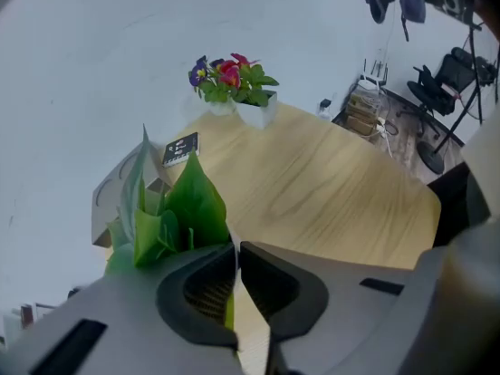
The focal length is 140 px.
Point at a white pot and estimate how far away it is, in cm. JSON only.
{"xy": [258, 117], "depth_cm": 26.9}
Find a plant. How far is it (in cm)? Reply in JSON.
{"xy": [222, 80], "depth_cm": 23.9}
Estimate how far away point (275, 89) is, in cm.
49.4
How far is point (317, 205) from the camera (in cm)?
18.5
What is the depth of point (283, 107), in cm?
32.1
